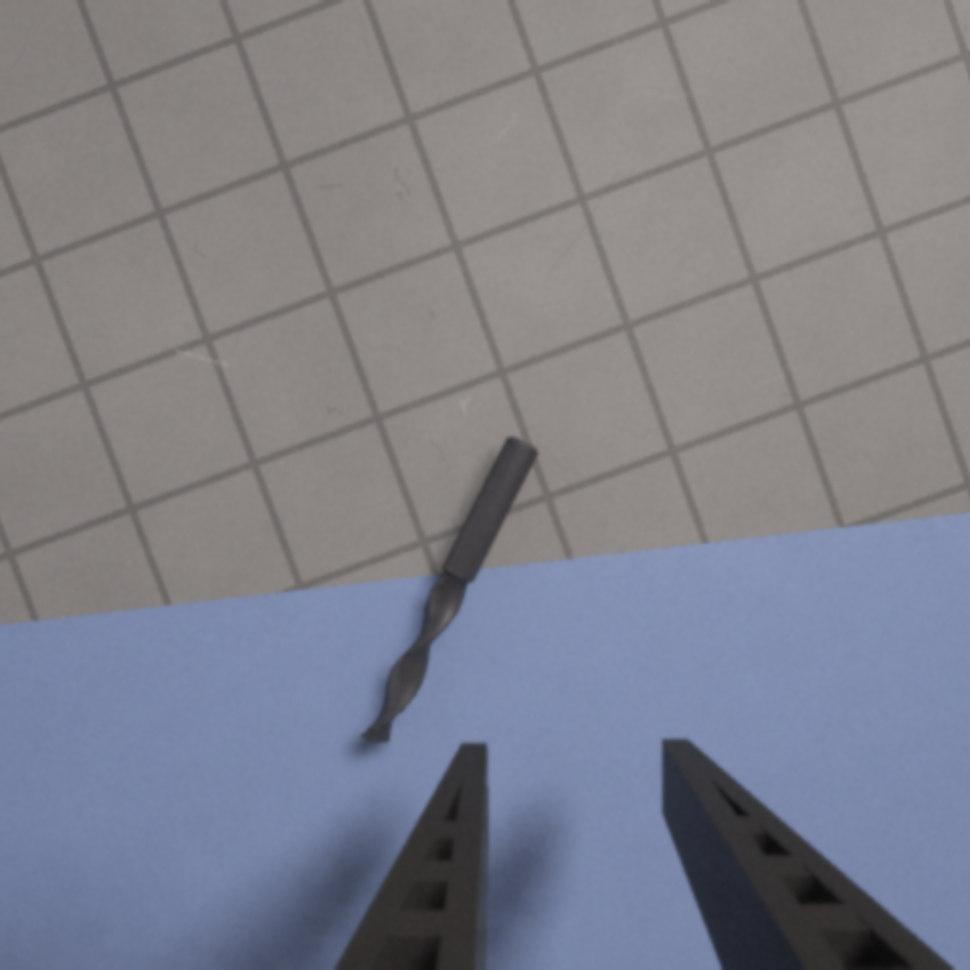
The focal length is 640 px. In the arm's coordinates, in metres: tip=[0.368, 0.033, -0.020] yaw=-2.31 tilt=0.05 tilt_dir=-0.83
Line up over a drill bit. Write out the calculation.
Drill bit: pixel (455, 578)
Going straight down, the gripper lands at: (559, 713)
Offset right in the image ≈ -0.019 m
Offset up in the image ≈ 0.027 m
Image right, in the arm's axes = (cos(yaw), sin(yaw)) = (cos(-2.31), sin(-2.31)) = (-0.674, -0.739)
Image up, in the arm's axes = (-sin(yaw), cos(yaw)) = (0.739, -0.674)
Move = offset right × image right + offset up × image up = -0.019 × (-0.674, -0.739) + 0.027 × (0.739, -0.674) = (0.033, -0.004) m
New position = tip + move = (0.368, 0.033) + (0.033, -0.004) = (0.401, 0.029) m
Length of the move = √(0.033² + (-0.004)²) = 0.033 m
Already lined up (within 0.02 m)? 0.033 ≥ 0.02, so no
